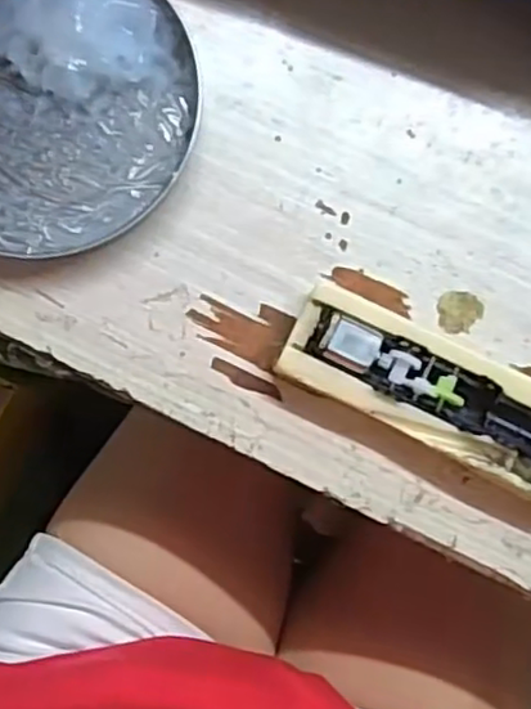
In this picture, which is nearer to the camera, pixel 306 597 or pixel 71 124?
pixel 71 124

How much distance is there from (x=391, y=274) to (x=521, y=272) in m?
0.058

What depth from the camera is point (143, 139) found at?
37.6cm

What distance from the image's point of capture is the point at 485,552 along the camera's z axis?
1.208ft

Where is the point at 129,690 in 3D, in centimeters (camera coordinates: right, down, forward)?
(-6.8, 16.6, 39.2)

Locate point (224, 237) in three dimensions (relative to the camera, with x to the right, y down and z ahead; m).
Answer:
(-0.020, -0.054, 0.374)

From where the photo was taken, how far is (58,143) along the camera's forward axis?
37.4cm

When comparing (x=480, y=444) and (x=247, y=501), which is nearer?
(x=480, y=444)

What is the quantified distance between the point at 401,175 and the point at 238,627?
27.8 centimetres

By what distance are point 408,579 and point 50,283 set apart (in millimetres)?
310

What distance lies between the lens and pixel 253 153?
0.377 metres

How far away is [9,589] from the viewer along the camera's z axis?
489mm

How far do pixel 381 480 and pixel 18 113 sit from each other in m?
0.239

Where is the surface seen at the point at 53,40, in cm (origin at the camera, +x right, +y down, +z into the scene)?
(-9.7, -14.3, 36.0)

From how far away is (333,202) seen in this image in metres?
0.378

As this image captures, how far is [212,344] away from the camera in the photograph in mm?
369

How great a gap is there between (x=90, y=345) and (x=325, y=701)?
9.41 inches

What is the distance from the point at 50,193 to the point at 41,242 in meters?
0.024

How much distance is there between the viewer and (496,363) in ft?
1.187

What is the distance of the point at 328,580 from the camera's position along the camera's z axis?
0.544 meters
